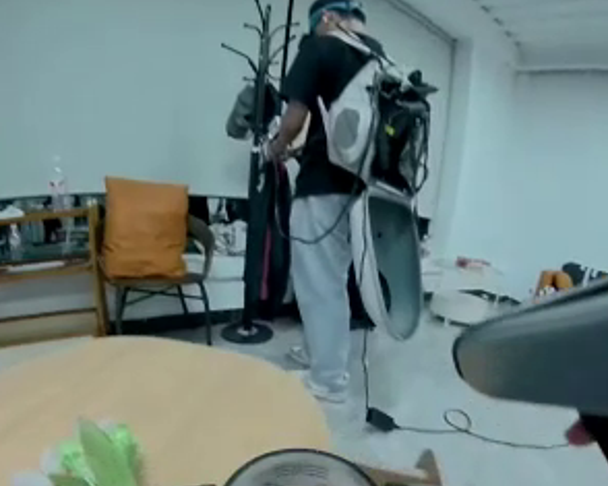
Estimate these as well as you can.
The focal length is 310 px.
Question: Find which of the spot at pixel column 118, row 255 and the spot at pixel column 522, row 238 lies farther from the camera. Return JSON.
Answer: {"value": "spot at pixel column 522, row 238"}

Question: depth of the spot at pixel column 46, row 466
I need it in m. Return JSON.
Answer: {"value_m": 0.17}

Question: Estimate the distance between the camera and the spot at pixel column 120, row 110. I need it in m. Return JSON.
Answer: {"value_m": 1.59}

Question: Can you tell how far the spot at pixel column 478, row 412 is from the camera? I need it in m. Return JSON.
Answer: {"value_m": 1.09}

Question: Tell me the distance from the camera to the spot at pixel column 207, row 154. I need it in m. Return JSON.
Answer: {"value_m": 1.87}

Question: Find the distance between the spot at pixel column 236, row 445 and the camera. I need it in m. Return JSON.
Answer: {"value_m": 0.27}

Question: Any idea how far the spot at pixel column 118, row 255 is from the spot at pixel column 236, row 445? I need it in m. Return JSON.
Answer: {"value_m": 1.24}

